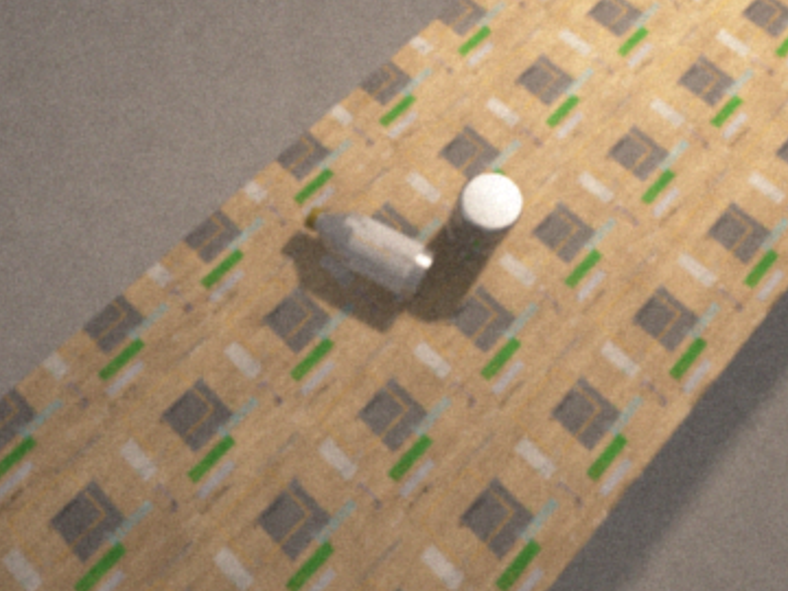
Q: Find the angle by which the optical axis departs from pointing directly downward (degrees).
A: 16 degrees
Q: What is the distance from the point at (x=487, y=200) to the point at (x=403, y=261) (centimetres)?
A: 11.8 centimetres
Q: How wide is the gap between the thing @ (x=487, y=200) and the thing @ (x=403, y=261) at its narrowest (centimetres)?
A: 3.0 centimetres
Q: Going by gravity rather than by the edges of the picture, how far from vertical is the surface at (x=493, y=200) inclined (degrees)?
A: 90 degrees
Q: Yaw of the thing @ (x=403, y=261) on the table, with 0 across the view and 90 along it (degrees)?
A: 28 degrees
